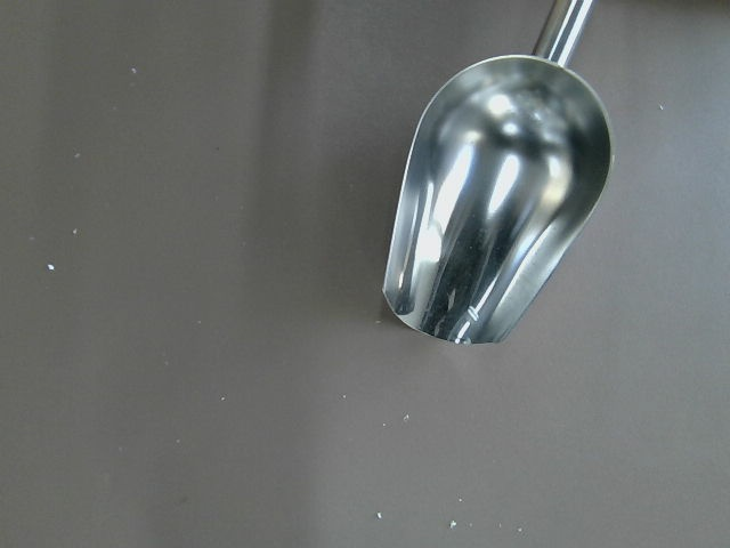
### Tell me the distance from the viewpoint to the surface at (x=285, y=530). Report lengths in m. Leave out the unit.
0.287

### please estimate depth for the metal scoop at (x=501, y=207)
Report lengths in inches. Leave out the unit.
10.8

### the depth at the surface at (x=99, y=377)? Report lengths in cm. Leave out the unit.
28.9

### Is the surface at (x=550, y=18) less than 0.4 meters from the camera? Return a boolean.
true

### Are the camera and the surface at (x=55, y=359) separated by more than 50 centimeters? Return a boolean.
false

